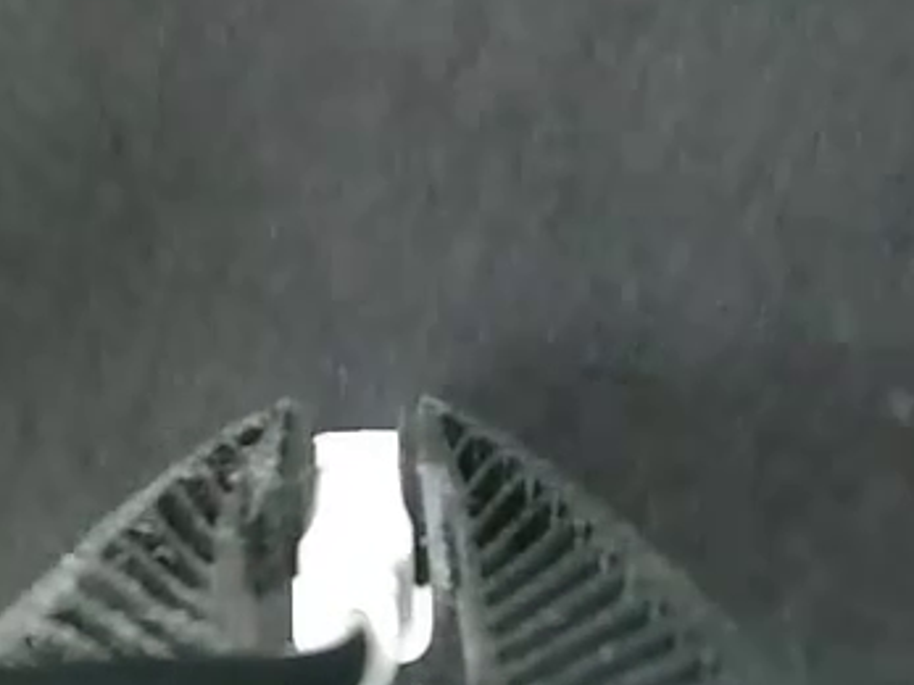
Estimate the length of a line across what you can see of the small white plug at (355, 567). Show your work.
True span ≈ 1.2 cm
Endpoints: (296, 567), (414, 567)
Span in the image = 414 − 296 = 118 px
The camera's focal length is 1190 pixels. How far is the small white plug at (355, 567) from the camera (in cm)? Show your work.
Distance = focal length × true span / span in the image = 1190 × 1.2 / 118 = 12.1 cm
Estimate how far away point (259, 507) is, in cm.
11.0
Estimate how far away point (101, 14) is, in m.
0.15
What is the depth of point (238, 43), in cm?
15.2
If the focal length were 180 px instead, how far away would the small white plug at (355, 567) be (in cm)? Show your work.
Distance = focal length × true span / span in the image = 180 × 1.2 / 118 = 1.8 cm
